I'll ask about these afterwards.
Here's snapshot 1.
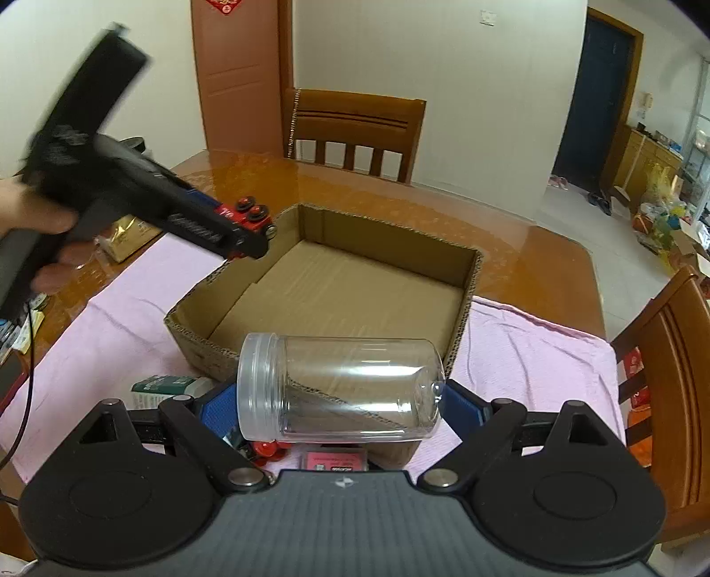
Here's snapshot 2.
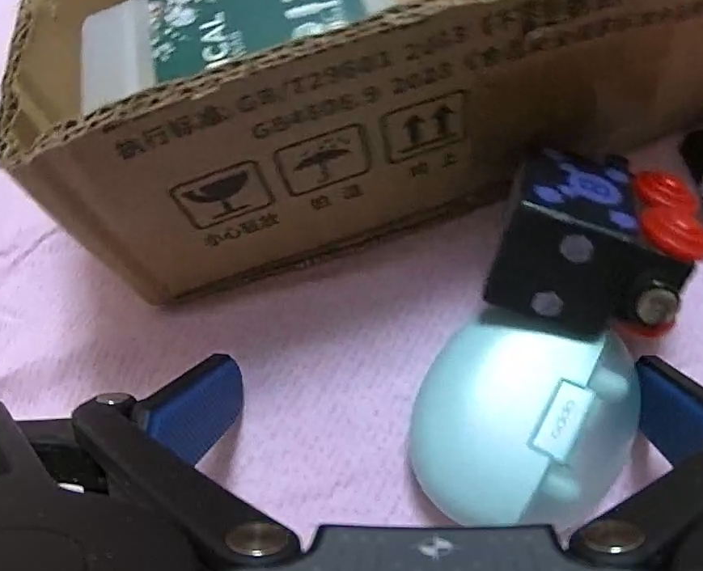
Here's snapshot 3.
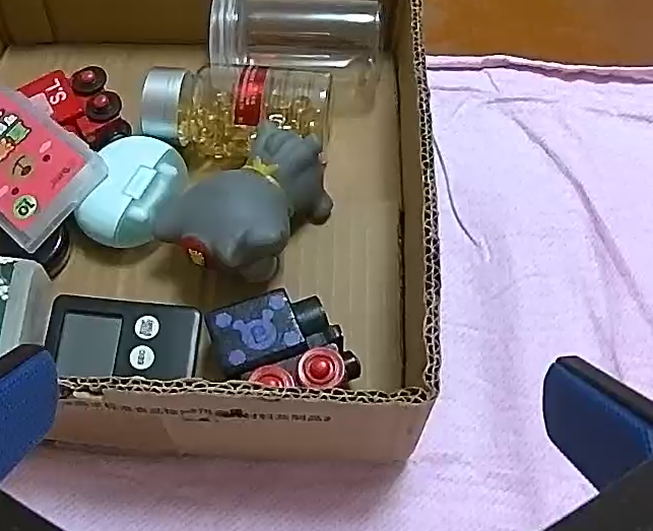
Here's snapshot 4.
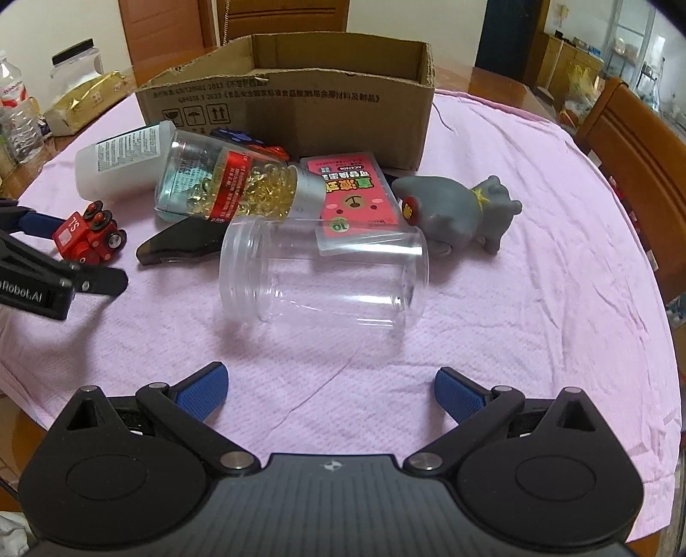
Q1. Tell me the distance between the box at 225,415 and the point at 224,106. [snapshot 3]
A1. The estimated distance from the point at 224,106 to the box at 225,415 is 6.2 inches.

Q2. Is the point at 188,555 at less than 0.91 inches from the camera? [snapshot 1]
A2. Nope.

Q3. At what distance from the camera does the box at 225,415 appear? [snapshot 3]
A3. From where the picture was taken, the box at 225,415 is about 10.4 inches away.

